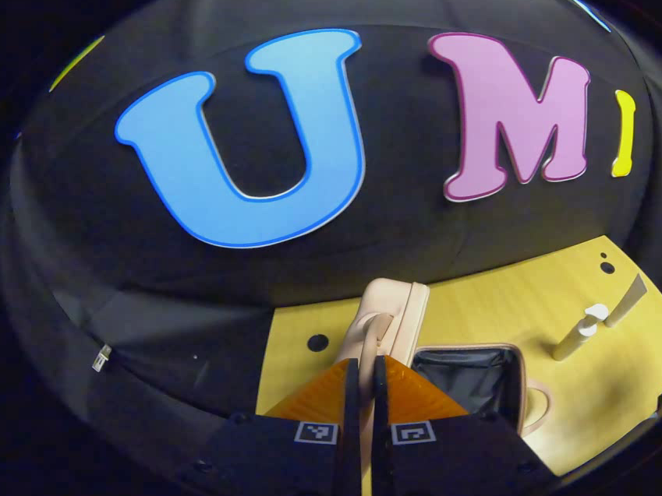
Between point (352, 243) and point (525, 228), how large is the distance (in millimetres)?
385

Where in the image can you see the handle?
(368,338)

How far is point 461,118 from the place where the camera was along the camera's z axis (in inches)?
10.33

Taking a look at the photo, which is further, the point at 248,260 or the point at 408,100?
the point at 248,260

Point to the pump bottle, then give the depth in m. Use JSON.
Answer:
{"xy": [577, 335], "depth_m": 0.255}

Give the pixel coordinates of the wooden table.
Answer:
[602,395]

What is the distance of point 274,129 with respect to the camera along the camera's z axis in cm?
27.8

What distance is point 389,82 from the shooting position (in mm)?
235

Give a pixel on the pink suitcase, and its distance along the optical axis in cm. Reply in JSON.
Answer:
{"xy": [469, 364], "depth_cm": 37.5}

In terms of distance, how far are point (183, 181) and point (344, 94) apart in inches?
10.09

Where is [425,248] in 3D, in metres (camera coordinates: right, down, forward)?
(0.180, 0.002, 0.462)

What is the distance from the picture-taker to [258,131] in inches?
10.92

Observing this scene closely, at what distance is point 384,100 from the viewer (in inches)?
9.94

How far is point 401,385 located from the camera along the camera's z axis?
98mm

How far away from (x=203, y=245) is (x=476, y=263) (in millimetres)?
582

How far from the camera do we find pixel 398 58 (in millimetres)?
208

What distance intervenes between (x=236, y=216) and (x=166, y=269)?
0.262 meters

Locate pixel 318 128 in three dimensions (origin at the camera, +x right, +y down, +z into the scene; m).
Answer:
(-0.021, -0.166, 0.279)

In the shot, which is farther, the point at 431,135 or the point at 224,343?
the point at 224,343

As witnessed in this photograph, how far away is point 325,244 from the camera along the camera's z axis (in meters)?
0.433

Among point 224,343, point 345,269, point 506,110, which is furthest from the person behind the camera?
point 224,343
